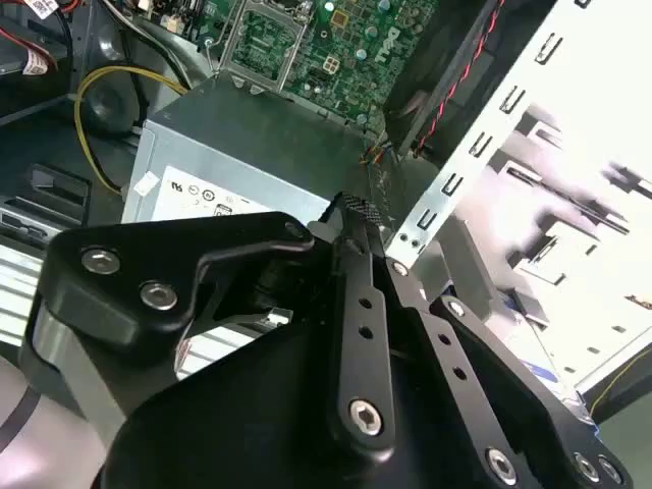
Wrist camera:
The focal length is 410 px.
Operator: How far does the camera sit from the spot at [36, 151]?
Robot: 28.0 centimeters
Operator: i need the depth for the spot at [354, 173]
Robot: 26.2 centimeters
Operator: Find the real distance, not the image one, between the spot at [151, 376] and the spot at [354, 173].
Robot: 20.9 centimeters
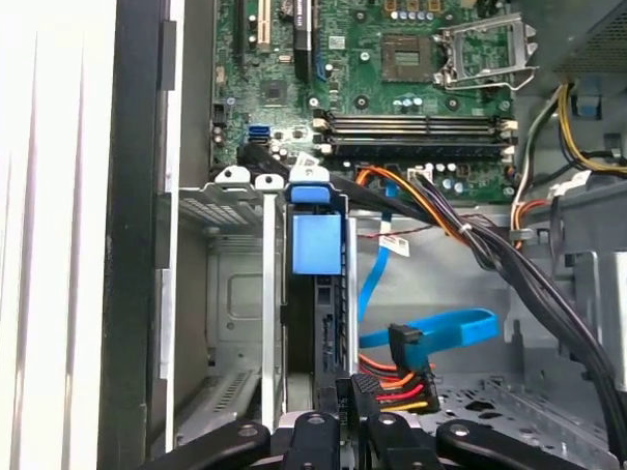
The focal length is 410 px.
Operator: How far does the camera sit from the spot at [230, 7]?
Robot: 33.8 centimeters
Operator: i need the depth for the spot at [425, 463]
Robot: 8.9 centimeters
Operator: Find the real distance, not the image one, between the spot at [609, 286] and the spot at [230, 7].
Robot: 33.2 centimeters
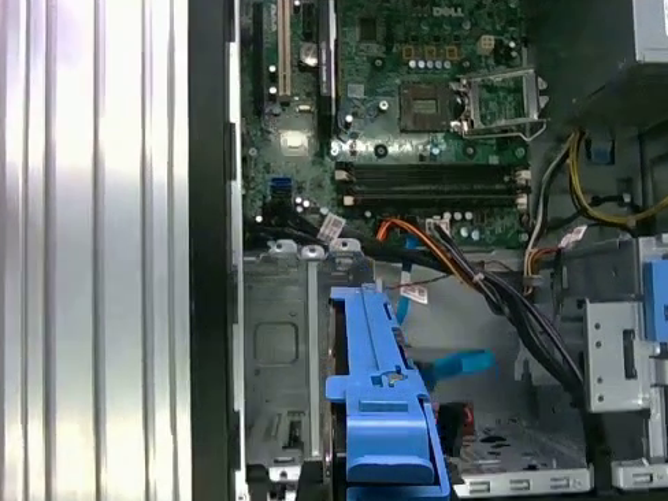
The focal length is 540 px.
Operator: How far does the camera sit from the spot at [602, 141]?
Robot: 47.4 centimeters
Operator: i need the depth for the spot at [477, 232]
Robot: 44.2 centimeters
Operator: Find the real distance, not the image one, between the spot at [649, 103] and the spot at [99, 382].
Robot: 47.2 centimeters
